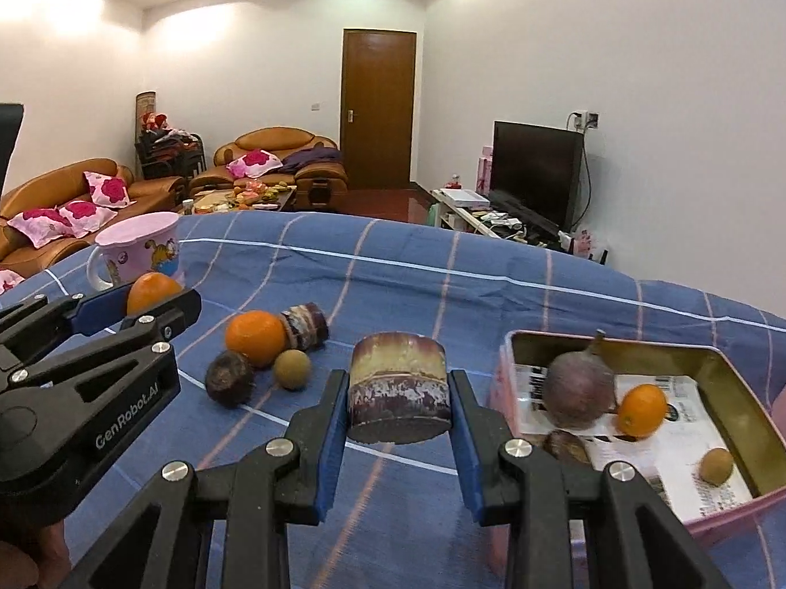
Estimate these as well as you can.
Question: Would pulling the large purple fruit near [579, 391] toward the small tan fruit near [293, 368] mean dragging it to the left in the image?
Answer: yes

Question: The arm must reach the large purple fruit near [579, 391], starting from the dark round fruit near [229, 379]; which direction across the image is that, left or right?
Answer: right

